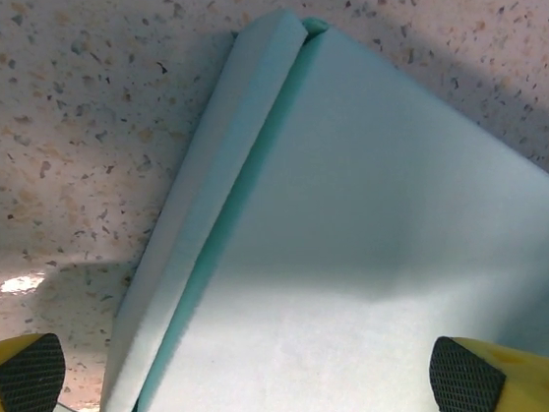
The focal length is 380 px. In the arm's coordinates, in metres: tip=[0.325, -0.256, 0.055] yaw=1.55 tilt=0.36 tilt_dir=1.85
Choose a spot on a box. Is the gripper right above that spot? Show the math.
Box: at (349, 235)
Spot straight below the gripper: (242, 347)
Offset right in the image ≈ 0.026 m
Offset up in the image ≈ 0.028 m
Image right, in the arm's axes = (cos(yaw), sin(yaw)) = (cos(1.55), sin(1.55)) = (0.021, 1.000)
Image up, in the arm's axes = (-sin(yaw), cos(yaw)) = (-1.000, 0.021)
Move = offset right · image right + offset up · image up = 0.026 · (0.021, 1.000) + 0.028 · (-1.000, 0.021) = (-0.027, 0.027) m
Goal = tip + move = (0.325, -0.256) + (-0.027, 0.027) = (0.298, -0.229) m
Length of the move = √((-0.027)² + 0.027²) = 0.038 m
Lined up (within 0.02 m)? 0.038 ≥ 0.02, so no
